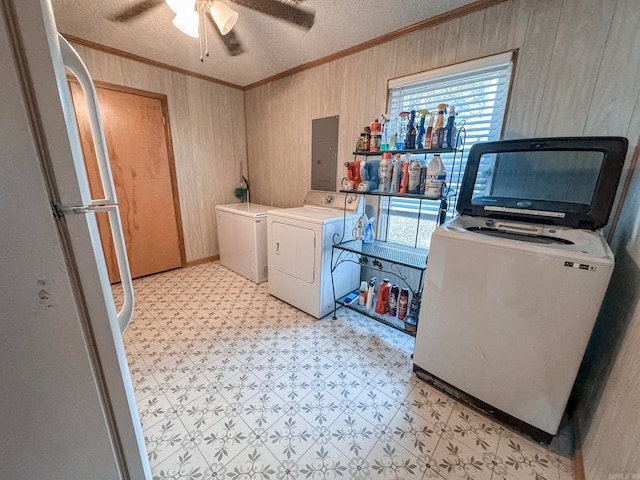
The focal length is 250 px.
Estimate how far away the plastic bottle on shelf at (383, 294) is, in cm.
206.2
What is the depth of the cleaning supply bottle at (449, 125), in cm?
160.3
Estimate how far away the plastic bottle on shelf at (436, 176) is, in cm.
165.5
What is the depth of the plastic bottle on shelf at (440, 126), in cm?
162.4
